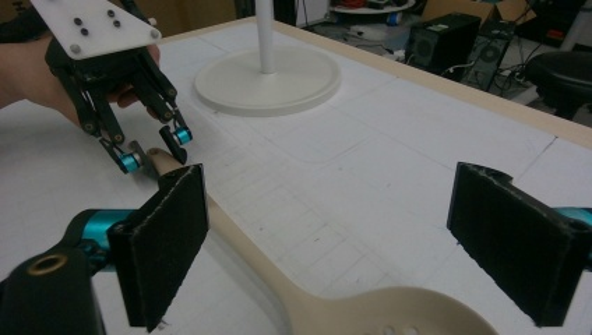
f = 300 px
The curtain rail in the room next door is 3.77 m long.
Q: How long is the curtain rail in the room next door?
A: The curtain rail in the room next door is 3.77 m long.
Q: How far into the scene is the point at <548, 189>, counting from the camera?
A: Approximately 261mm
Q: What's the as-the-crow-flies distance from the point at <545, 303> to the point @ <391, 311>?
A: Approximately 126mm
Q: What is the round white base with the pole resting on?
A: The round white base is resting on the white tabletop.
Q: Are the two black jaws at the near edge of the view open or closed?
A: Open
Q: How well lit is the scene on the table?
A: The table is lit softly and a bit dimly, but things on it are still easy to see.
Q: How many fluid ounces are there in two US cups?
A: There are 16 US fluid ounces in two US cups.
